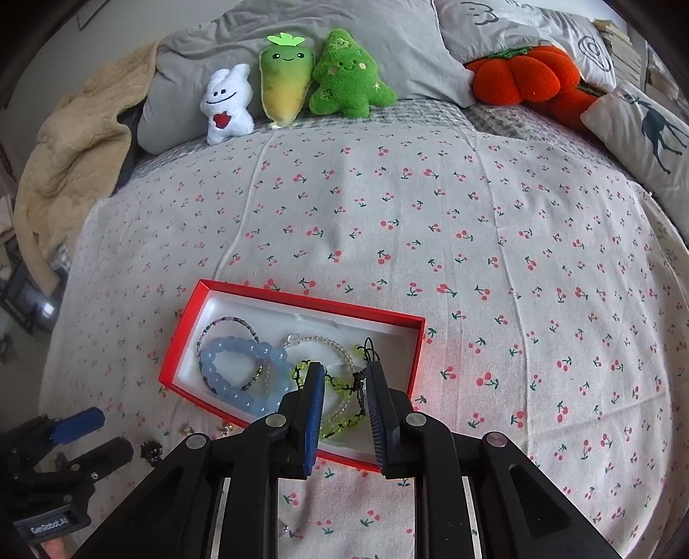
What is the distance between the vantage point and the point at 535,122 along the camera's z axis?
0.36 metres

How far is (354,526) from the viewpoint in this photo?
0.14 metres

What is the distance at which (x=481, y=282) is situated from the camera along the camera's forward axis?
0.22 meters

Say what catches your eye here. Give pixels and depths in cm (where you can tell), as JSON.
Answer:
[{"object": "green tree plush", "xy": [346, 77], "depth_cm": 34.9}, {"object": "blue bead bracelet", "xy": [224, 351]}, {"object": "thin dark beaded bracelet", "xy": [228, 320]}, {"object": "deer-print pillow", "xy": [646, 125]}, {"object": "beige blanket", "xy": [72, 145]}, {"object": "bed", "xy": [430, 224], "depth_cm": 26.0}]

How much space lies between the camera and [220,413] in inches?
5.78

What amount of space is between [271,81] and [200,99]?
0.22m

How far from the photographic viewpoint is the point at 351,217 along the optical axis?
26.5cm

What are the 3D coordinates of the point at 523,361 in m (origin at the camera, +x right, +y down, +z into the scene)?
(0.143, 0.048, 0.176)

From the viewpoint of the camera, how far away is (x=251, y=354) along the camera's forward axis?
0.17m

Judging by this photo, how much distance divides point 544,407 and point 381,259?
0.20 meters

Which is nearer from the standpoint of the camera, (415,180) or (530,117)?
(415,180)

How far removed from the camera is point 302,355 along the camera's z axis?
17.5 cm

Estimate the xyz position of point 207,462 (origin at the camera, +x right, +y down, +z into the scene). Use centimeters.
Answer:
(-4.0, 4.6, 5.9)

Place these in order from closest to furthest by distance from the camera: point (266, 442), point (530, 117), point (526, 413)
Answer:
point (266, 442), point (526, 413), point (530, 117)

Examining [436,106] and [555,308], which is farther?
[436,106]

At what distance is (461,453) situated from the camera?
6.5 cm

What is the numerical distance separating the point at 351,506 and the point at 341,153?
36.0cm

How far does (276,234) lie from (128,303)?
0.746 feet
